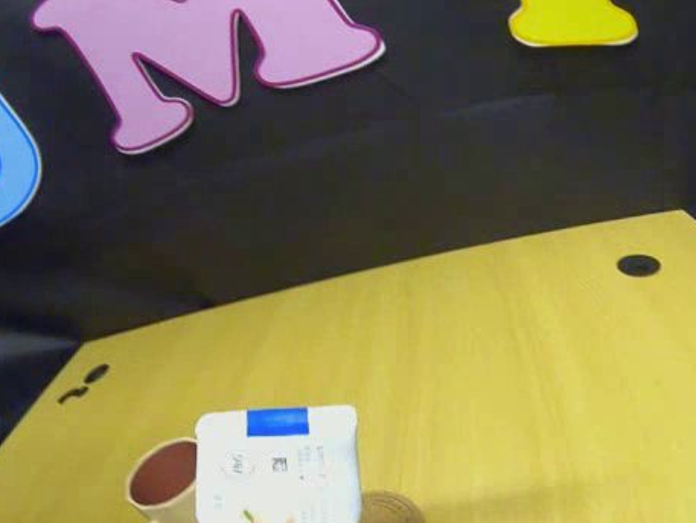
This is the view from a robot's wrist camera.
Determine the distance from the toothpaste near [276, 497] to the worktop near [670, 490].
approximately 30.0 centimetres
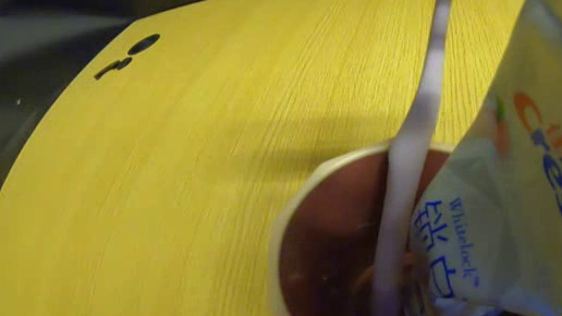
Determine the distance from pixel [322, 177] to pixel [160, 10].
approximately 62.2 centimetres
